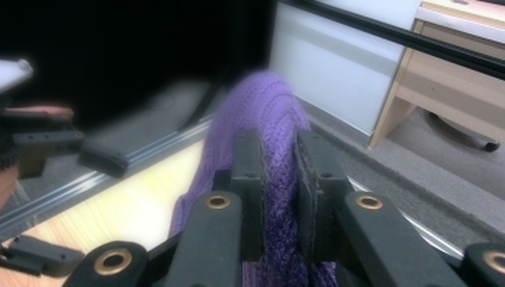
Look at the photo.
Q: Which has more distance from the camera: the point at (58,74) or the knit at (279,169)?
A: the point at (58,74)
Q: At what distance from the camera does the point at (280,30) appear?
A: about 1.66 m
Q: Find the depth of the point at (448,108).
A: about 1.25 m
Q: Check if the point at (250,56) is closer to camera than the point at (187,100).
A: yes
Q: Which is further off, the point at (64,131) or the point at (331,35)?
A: the point at (331,35)
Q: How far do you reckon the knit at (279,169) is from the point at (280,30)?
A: about 1.70 m
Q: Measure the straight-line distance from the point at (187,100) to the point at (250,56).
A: about 0.51 m
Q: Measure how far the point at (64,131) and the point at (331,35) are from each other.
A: about 1.41 m
